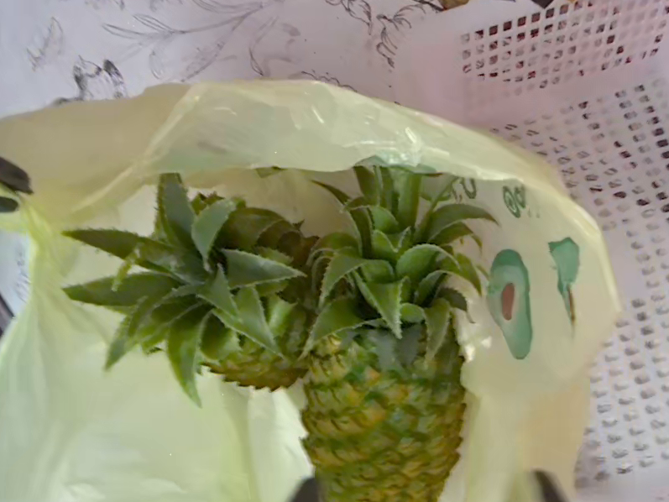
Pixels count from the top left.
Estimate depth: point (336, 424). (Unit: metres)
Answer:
About 0.322 metres.
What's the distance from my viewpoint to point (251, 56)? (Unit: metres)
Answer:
About 0.507 metres.
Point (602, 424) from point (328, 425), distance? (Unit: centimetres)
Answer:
About 20.4 centimetres.
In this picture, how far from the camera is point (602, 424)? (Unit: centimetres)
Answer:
About 39.0 centimetres.
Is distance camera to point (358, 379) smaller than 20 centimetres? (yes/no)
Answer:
No.
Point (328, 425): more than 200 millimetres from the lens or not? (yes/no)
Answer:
Yes.
